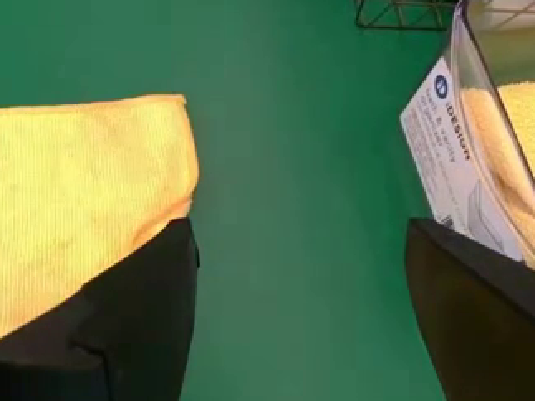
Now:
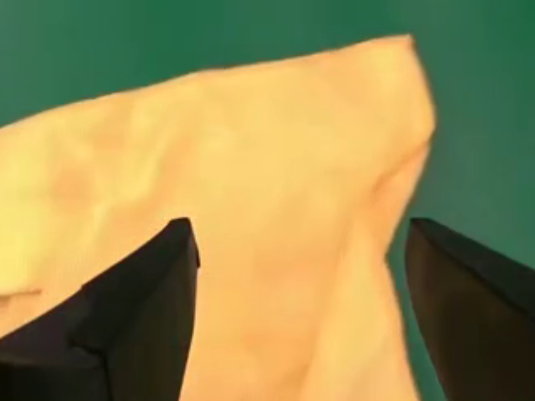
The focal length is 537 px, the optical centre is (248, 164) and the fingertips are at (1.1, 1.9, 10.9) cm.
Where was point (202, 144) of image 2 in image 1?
out of view
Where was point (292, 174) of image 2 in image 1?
[57, 221]
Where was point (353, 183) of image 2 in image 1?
[120, 231]
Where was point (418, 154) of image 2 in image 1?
[181, 207]
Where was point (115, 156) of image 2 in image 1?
out of view
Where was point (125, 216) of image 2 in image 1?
out of view
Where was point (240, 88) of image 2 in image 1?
[9, 128]
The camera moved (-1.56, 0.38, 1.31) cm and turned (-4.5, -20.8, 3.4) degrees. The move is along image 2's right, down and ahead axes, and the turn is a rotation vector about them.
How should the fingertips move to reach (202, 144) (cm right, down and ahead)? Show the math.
In image 1: out of view, so can't triangulate
Depth ≈ 29.4 cm
Right of the camera = (x − centre x) × depth / focal length = (202 − 248) × 29.4 / 537 = -2.5 cm
Down from the camera = (y − centre y) × depth / focal length = (144 − 164) × 29.4 / 537 = -1.1 cm
Offset = (right, down, depth) − fingertips = (-2.5, -1.1, 29.4) − (1.1, 1.9, 10.9) = (-3.6, -3.0, 18.5) cm
Between the fingers? no
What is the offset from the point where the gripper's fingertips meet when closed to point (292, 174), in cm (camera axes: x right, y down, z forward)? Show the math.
In image 1: (57, 221)
Lens distortion: small
Without the rotation = (57, 221) rotated by (4.5, 20.8, -3.4) degrees = (262, 181)
Parallax in x = 262 − 292 = -30 px
Pixels from centre = 262 − 248 = 14 px
Depth = (focal length × move right − pixels from centre × move ahead) / parallax = (537 × (-1.56) − 14 × 1.31) / (-30) = (-837.72 − 18.34) / (-30) = -856.06 / (-30) = 28.5 cm
Right of the camera = (x − centre x) × depth / focal length = (292 − 248) × 28.5 / 537 = 2.3 cm
Down from the camera = (y − centre y) × depth / focal length = (174 − 164) × 28.5 / 537 = 0.5 cm
Offset = (right, down, depth) − fingertips = (2.3, 0.5, 28.5) − (1.1, 1.9, 10.9) = (1.2, -1.4, 17.6) cm
Between the fingers? no
